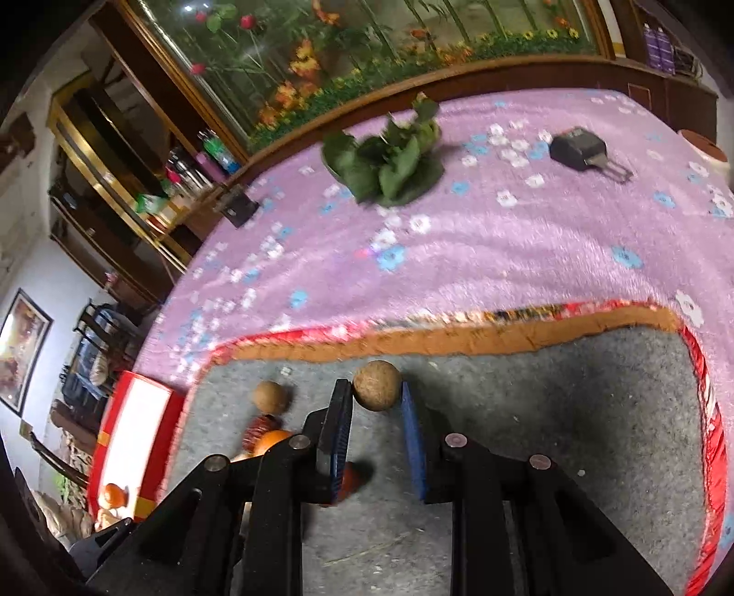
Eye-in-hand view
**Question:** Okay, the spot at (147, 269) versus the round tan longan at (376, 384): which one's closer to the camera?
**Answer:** The round tan longan at (376, 384) is closest.

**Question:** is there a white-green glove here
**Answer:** no

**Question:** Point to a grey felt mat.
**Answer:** (574, 436)

